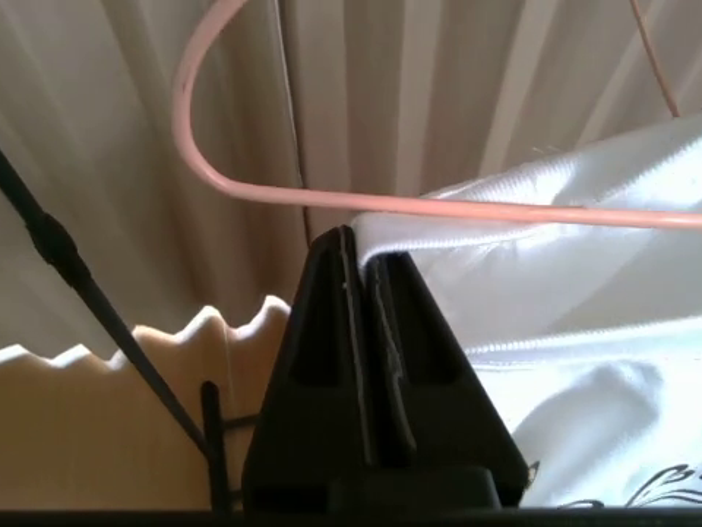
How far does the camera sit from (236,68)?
2.638 ft

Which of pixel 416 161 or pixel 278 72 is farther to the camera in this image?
pixel 416 161

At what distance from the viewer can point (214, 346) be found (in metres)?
1.327

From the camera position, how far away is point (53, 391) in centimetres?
125.4

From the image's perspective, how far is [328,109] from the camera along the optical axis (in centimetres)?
91.6

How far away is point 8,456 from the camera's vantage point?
1.146 meters

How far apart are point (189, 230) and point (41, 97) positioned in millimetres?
402

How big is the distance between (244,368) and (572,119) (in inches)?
39.98

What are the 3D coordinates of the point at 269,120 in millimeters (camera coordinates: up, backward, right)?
(273, -901, -155)

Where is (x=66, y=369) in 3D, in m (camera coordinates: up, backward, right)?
(-0.303, -1.294, -0.809)

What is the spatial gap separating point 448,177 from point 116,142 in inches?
28.82

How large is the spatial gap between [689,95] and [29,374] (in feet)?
6.027

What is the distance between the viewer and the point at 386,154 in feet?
3.430

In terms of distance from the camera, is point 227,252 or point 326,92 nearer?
point 326,92

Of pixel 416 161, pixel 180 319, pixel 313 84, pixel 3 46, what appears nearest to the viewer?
pixel 3 46

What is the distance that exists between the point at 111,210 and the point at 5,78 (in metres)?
0.315

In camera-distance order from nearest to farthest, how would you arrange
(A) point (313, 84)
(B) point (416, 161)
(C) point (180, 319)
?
(A) point (313, 84), (B) point (416, 161), (C) point (180, 319)

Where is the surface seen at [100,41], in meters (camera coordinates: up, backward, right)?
(0.349, -0.716, -0.393)

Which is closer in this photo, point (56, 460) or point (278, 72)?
point (278, 72)

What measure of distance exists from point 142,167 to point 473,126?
0.695 metres

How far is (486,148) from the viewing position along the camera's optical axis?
110.3cm

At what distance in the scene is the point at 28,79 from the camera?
731 mm

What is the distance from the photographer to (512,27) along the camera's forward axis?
87.2cm
